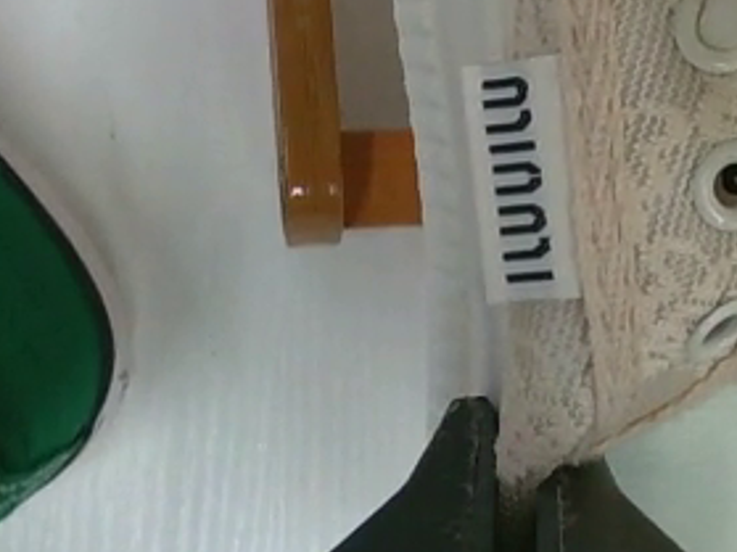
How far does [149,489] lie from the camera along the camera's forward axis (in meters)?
0.231

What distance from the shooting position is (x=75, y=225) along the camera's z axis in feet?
0.730

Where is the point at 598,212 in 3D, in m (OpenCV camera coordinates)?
(0.024, -0.007, 0.107)

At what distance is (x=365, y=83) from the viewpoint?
0.210 meters

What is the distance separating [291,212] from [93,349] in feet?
0.148

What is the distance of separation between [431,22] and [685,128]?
1.19 inches

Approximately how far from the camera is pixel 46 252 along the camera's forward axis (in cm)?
19.8

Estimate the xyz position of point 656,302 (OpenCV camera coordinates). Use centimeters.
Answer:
(3.1, 0.3, 10.8)

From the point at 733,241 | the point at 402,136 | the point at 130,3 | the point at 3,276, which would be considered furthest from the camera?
the point at 130,3

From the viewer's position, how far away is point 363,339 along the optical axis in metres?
0.235

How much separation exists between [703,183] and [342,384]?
0.461 feet

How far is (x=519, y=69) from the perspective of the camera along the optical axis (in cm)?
10.7

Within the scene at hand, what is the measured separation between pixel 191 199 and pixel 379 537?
147 millimetres

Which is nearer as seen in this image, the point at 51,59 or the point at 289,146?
the point at 289,146

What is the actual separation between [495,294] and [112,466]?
0.142 m

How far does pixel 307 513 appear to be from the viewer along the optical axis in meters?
0.235

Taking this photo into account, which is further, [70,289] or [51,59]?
[51,59]

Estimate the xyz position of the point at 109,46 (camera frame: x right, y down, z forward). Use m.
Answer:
(-0.054, -0.048, 0.228)

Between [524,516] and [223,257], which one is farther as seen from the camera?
[223,257]

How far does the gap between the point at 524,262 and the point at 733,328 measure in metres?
0.024

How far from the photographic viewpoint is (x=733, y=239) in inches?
4.17

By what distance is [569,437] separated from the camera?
4.42 inches

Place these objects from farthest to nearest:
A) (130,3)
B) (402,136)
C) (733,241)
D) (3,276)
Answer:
(130,3) > (402,136) > (3,276) > (733,241)
